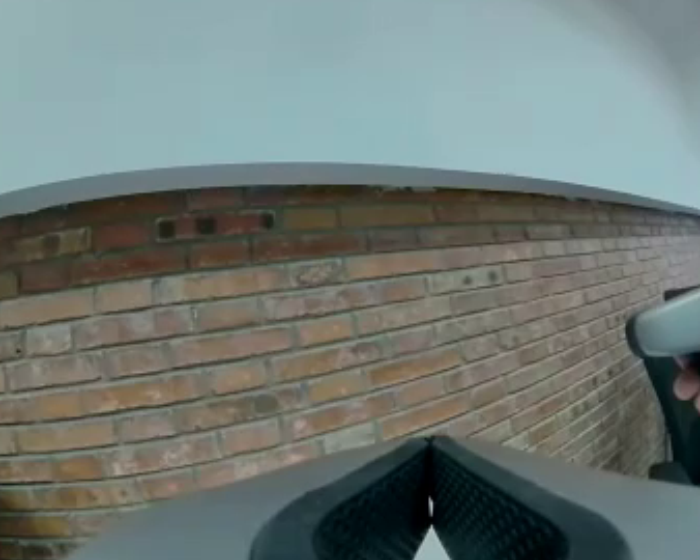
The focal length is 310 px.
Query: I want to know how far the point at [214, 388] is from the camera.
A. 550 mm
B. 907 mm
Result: A
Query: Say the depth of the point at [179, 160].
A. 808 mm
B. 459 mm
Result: B
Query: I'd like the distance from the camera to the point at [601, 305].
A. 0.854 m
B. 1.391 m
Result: A
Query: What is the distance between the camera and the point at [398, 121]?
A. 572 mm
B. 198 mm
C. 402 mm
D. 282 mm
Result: A
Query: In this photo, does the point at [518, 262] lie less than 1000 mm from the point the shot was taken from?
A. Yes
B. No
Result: A
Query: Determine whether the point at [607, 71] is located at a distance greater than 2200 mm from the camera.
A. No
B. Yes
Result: A
